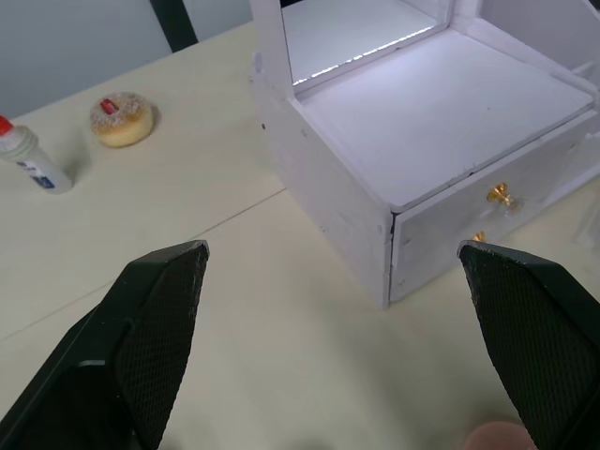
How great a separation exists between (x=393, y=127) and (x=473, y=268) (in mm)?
166

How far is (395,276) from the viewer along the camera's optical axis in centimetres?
24.6

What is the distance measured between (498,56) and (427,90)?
0.062 meters

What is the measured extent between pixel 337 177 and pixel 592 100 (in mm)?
164

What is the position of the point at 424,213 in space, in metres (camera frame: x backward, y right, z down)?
(-0.205, 0.069, -0.005)

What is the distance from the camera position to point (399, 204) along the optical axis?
0.200 metres

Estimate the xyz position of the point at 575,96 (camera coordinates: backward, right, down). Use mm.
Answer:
(-229, 174, -79)

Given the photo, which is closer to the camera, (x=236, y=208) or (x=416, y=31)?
(x=416, y=31)

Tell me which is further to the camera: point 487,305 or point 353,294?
point 353,294

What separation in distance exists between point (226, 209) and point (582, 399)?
353mm

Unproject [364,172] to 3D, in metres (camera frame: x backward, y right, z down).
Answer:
(-0.218, 0.038, -0.029)

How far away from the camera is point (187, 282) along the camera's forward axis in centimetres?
8.5

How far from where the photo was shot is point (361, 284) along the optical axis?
0.308 metres

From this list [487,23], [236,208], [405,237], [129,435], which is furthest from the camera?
[236,208]

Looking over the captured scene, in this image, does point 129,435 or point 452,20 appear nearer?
point 129,435

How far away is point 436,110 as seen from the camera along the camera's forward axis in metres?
0.245

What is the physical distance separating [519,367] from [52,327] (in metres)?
0.389

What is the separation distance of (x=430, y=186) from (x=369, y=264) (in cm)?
7.8

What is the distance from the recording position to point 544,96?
0.234 m

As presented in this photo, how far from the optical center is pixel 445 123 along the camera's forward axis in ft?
0.772

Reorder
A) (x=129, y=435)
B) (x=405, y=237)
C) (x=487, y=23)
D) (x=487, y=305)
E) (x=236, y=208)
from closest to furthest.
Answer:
1. (x=129, y=435)
2. (x=487, y=305)
3. (x=405, y=237)
4. (x=487, y=23)
5. (x=236, y=208)

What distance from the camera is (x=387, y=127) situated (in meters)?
0.243

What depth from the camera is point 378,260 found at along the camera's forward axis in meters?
0.238
